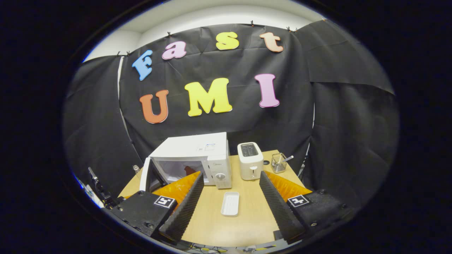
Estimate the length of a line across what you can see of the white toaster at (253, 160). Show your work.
Actual span ≈ 12.3 cm
Opposite edges: (239, 162), (263, 159)
Span in pixels = √((263 − 239)² + (162 − 159)²) = 24 px
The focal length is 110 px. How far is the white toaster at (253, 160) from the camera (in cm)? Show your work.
Depth = focal length × actual span / span in pixels = 110 × 12.3 / 24 = 56.4 cm
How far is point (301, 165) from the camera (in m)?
1.05
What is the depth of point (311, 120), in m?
0.84
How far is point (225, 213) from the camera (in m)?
0.36
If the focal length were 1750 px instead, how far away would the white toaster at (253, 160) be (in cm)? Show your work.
Depth = focal length × actual span / span in pixels = 1750 × 12.3 / 24 = 896.9 cm
